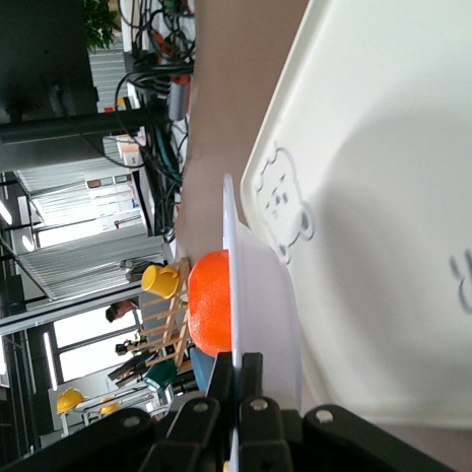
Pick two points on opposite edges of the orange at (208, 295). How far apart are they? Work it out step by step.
True size: about 5.9 cm
Endpoints: (207, 253), (211, 356)
Apparent size = sqrt((211 - 207)^2 + (356 - 253)^2) = 103 px
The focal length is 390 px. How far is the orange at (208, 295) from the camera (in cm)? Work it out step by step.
Distance = focal length * true size / apparent size = 390 * 5.9 / 103 = 22.3 cm
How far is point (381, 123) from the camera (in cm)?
23.4
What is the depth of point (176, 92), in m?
0.660
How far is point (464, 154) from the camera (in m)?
0.187
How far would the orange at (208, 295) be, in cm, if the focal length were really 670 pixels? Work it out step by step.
Distance = focal length * true size / apparent size = 670 * 5.9 / 103 = 38.4 cm
